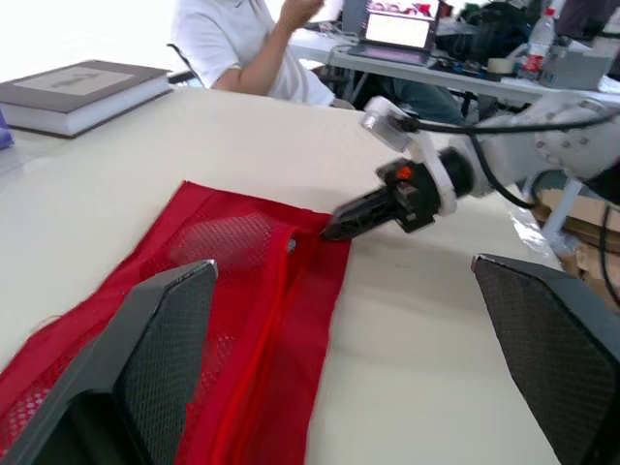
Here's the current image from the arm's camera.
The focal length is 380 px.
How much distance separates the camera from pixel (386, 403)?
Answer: approximately 219 millimeters
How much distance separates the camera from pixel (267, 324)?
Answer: approximately 245 millimeters
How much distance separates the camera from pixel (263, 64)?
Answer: approximately 975 millimeters
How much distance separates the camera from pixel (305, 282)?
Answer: approximately 295 millimeters
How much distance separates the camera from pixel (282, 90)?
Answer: approximately 1128 millimeters
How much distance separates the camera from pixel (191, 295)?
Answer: approximately 86 millimeters
